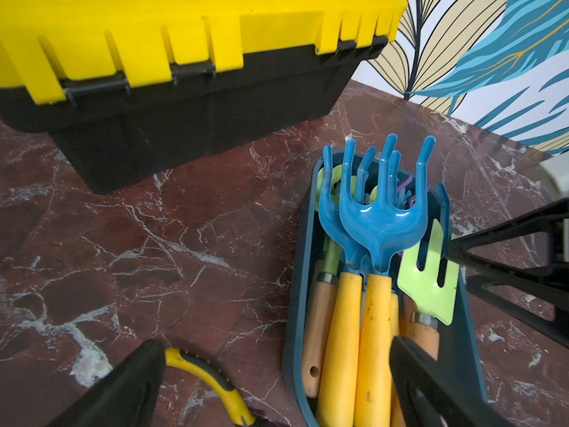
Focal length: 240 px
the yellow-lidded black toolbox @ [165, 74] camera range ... 14.0 cm.
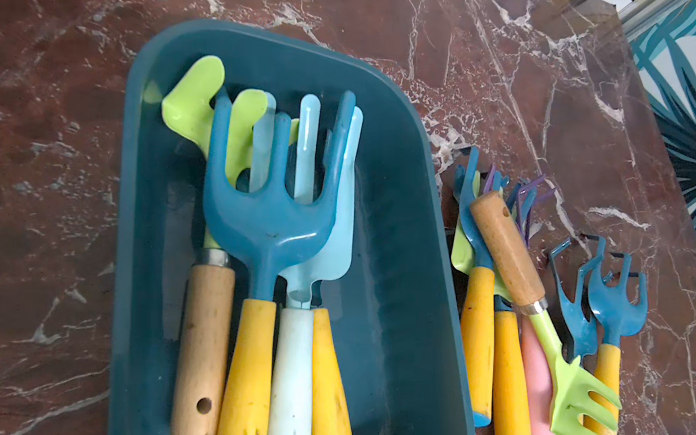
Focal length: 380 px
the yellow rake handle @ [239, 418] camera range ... 17.0 cm.
